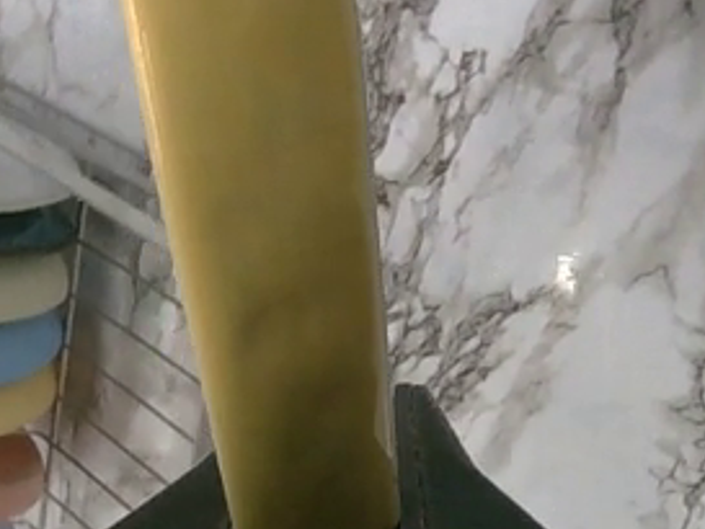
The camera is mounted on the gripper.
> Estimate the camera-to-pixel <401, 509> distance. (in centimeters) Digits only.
9.6
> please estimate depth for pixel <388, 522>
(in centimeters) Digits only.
9.8
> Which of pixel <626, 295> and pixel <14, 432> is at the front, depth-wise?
pixel <626, 295>
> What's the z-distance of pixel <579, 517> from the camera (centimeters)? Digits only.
36.1
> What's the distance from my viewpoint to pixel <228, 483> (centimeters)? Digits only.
9.2
